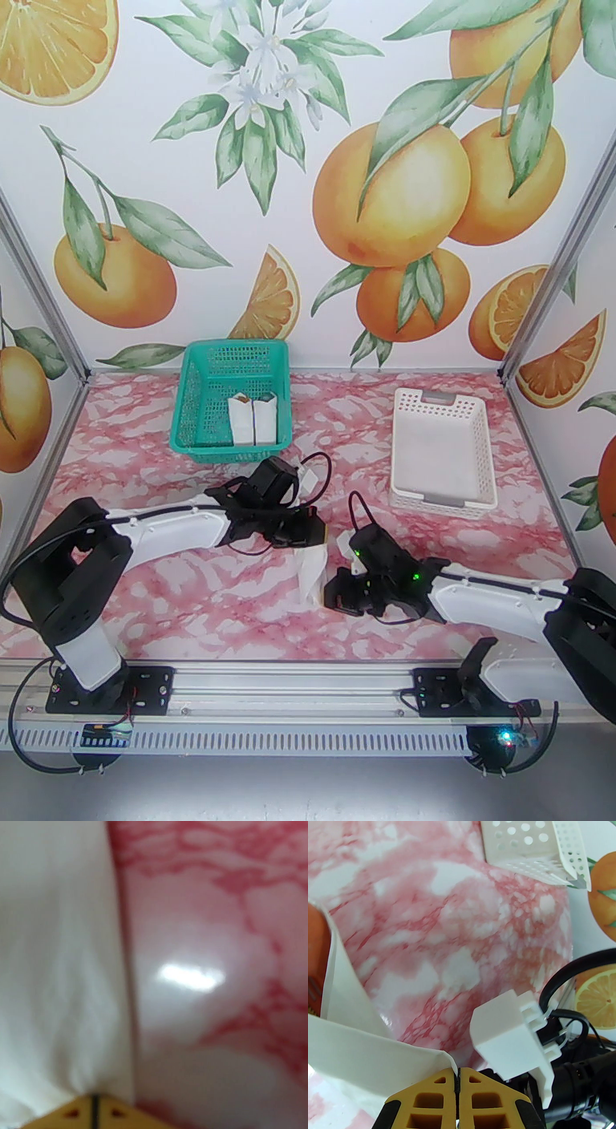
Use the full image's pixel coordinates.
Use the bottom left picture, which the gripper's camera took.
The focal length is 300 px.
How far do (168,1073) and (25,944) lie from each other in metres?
0.052

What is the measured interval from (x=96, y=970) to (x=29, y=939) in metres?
0.020

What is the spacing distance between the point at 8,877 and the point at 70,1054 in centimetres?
5.1

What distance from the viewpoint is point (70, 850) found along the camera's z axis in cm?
5.8

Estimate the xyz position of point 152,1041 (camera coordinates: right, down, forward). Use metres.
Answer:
(0.000, 0.017, 0.076)

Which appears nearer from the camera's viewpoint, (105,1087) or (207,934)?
(207,934)

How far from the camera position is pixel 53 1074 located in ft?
0.272

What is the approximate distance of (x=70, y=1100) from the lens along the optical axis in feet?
0.277

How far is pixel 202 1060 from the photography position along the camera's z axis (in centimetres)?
7.0

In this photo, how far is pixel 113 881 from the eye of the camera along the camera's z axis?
0.062 m

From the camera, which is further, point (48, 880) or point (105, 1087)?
point (105, 1087)

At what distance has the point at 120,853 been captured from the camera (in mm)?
62

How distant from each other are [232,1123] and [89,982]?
0.055 meters

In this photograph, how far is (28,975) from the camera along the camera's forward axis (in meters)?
0.074

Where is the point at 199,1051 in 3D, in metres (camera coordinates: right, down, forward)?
(0.011, 0.018, 0.069)

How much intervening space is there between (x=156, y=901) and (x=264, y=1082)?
49mm

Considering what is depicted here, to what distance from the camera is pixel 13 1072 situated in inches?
3.74

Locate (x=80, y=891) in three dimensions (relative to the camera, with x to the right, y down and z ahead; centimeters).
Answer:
(-1.6, -1.8, 6.1)

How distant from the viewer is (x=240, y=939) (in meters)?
0.056
